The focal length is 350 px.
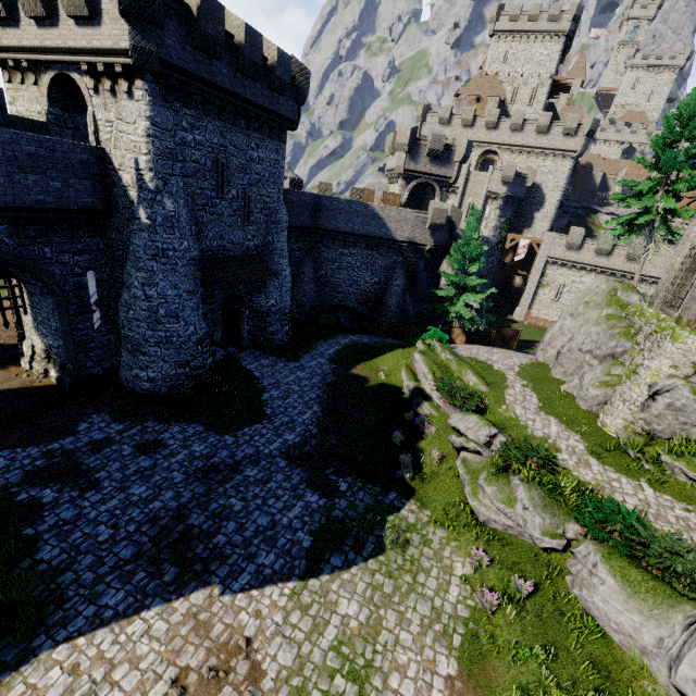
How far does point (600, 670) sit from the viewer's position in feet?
28.5

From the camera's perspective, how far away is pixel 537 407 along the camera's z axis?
17641 mm

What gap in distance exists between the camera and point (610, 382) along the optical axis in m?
17.6

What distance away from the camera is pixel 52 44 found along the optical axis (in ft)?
46.3

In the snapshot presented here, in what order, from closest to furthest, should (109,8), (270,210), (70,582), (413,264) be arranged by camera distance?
(70,582) → (109,8) → (270,210) → (413,264)

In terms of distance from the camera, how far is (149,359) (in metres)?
17.4

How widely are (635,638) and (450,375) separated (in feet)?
39.8

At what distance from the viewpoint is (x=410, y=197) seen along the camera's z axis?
37188 mm

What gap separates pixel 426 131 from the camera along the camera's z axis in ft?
156

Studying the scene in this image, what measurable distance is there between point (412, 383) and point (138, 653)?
52.2 feet

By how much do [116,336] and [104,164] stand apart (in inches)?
334

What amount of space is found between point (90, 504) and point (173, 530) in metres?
3.22

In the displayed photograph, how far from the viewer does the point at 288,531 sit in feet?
37.5

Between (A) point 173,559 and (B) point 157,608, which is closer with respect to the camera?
(B) point 157,608

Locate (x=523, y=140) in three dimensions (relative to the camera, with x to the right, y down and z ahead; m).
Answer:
(22.00, -25.95, 43.59)

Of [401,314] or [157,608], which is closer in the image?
[157,608]

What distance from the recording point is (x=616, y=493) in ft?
40.3

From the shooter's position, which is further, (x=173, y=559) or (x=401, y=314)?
(x=401, y=314)

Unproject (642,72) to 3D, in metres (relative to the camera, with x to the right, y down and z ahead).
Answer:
(67.15, -62.93, 79.44)

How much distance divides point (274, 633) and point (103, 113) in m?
20.1

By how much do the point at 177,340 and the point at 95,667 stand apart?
494 inches

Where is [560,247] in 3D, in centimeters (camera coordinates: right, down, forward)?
(2459, -1163, 4025)

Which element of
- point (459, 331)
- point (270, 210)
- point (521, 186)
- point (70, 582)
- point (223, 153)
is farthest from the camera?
point (521, 186)
